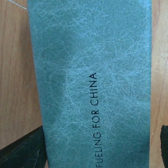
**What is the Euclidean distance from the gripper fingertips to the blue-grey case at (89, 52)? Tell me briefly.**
57 millimeters, roughly.

